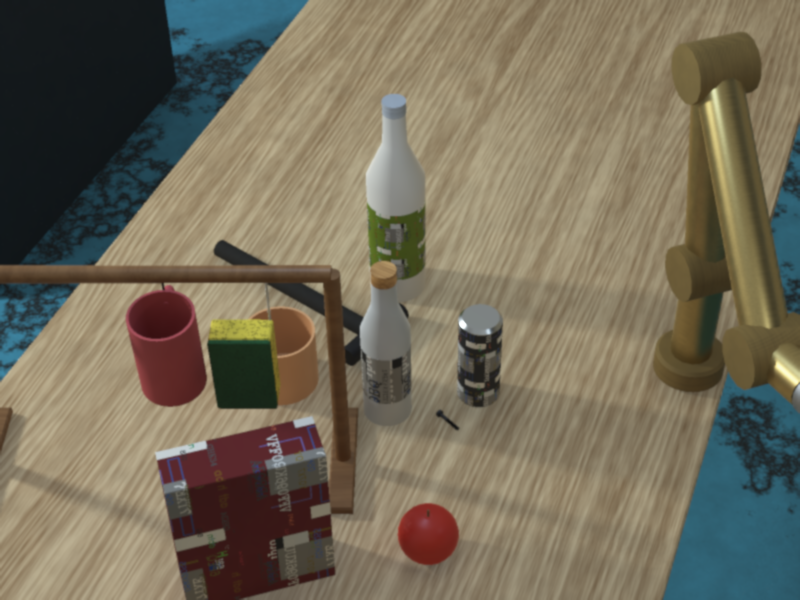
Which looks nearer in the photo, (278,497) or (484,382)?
(278,497)

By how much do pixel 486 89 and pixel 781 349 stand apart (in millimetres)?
932

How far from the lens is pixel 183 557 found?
1.45 meters

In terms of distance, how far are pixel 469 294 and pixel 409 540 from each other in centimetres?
45.9

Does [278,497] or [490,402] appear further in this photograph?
[490,402]

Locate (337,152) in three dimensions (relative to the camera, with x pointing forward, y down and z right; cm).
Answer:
(212.6, -22.5, -9.5)

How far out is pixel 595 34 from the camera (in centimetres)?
235.8

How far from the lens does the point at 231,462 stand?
1.41 meters

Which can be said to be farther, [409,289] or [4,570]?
[409,289]

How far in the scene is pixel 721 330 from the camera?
182.8cm

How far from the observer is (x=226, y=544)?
1.46m

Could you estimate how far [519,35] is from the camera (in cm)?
236.0

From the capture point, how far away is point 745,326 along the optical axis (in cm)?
145.9

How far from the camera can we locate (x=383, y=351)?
1626 millimetres

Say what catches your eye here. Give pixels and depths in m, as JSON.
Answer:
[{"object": "box", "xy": [249, 511], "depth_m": 1.436}, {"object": "sponge", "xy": [244, 364], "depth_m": 1.509}]

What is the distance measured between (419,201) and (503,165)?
0.35 meters

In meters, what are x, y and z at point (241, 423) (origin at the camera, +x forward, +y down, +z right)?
(1.721, 0.153, -0.196)

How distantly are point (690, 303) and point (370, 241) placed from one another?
42.8cm
